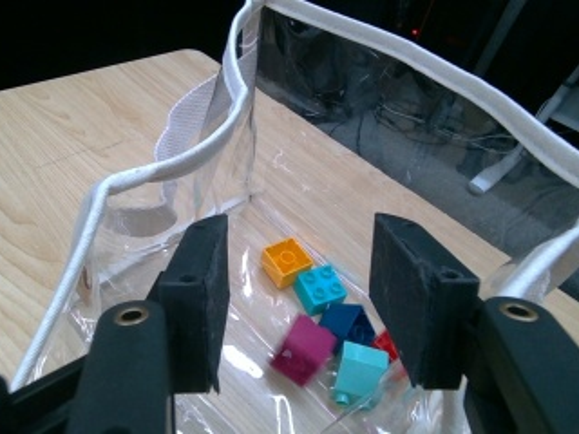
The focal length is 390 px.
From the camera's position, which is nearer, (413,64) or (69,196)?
(413,64)

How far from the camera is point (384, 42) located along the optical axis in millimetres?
230

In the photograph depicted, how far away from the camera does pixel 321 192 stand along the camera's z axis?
428 mm

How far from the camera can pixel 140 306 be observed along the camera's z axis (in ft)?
0.216

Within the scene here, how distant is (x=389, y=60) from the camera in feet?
0.764

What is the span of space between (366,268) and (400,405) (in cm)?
12.1

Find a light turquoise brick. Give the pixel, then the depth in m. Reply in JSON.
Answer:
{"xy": [359, 371], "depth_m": 0.266}

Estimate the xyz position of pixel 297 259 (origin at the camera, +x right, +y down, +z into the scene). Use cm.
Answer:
(0.7, 3.6, 33.8)

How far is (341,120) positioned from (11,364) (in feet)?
0.905

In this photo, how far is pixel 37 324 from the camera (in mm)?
269

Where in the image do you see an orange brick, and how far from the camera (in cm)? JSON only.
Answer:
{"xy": [288, 263], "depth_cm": 32.6}

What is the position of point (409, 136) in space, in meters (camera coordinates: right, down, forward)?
(0.075, -0.050, 0.250)

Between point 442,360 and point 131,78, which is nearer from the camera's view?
point 442,360

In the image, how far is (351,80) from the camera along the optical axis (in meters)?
0.254

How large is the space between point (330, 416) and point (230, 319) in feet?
0.324

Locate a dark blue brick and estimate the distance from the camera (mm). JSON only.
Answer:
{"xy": [348, 324], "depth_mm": 289}

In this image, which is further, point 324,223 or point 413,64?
point 324,223

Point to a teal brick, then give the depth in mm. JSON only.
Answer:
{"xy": [319, 290], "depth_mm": 316}

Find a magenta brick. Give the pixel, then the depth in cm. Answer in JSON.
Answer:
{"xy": [304, 348], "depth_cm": 26.9}

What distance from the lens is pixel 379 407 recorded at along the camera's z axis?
27.9 centimetres

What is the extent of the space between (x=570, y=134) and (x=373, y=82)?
2015 mm

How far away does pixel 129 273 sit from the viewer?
311 mm
